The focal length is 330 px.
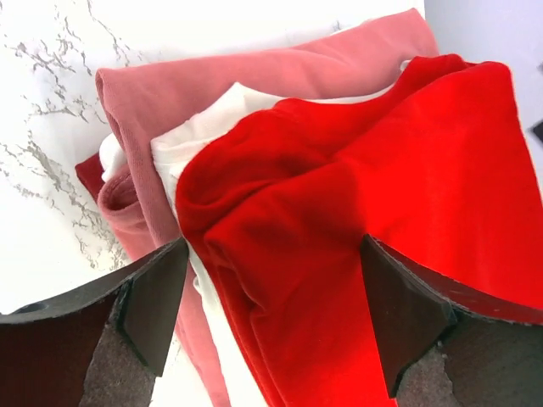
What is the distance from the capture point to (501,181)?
0.197 metres

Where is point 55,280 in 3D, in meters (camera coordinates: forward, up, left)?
(0.179, -0.041, 0.120)

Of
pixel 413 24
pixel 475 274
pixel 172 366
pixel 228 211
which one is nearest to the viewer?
pixel 228 211

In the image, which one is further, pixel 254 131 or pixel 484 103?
pixel 484 103

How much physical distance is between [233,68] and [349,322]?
133 mm

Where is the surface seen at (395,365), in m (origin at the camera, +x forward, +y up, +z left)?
(0.106, -0.052, -0.039)

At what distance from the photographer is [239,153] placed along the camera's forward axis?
0.130 m

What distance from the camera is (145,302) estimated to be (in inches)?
3.98

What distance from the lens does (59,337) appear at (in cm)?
6.2

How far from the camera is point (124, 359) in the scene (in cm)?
8.8

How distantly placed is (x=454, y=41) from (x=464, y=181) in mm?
369

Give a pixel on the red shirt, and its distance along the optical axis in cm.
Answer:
(356,195), 14.5 cm

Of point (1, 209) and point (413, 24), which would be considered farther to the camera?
point (413, 24)

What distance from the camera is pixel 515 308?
2.94 inches

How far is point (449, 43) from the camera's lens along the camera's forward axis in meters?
0.461

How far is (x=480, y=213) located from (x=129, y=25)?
0.776 feet

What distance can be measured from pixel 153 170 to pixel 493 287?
0.649ft

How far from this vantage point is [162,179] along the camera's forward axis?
0.460ft
